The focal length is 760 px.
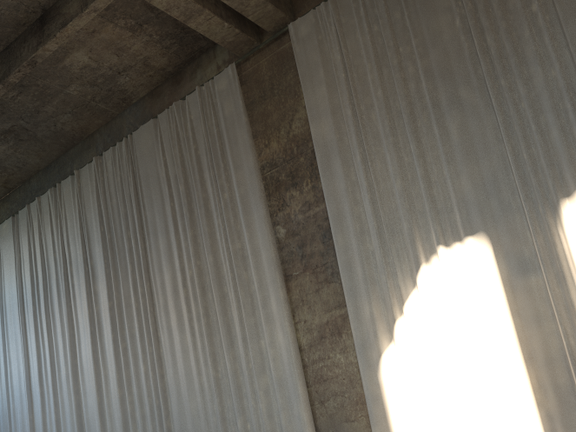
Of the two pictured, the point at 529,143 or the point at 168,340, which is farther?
the point at 168,340

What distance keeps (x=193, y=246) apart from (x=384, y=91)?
3.81 m

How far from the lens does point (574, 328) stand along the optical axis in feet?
27.2

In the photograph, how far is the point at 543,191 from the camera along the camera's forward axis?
29.1 ft

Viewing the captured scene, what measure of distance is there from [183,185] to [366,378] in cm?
473

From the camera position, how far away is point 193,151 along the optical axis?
1259 centimetres

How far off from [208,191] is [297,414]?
3970 mm

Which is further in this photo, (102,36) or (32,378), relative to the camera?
(32,378)

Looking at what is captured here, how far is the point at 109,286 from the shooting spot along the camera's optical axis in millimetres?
13214

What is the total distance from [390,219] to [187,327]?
3.81 m

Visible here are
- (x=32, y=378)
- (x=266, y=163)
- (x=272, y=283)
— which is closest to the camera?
(x=272, y=283)

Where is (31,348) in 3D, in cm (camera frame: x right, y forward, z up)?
(-488, 1423, -251)

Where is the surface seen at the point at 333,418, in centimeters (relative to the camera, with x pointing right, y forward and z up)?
(61, 1000, -270)

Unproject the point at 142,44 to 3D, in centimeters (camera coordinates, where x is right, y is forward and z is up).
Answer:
(-236, 1275, 273)

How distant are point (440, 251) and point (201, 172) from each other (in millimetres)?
4585

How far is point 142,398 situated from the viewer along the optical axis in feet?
39.7

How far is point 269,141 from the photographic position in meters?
11.9

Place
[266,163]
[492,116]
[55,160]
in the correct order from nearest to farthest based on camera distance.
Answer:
1. [492,116]
2. [266,163]
3. [55,160]

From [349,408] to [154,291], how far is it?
418 cm

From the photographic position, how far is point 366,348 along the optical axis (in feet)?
32.0

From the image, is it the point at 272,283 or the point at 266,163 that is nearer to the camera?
the point at 272,283

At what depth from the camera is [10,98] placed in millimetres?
13324

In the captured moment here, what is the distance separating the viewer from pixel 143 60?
43.0 feet
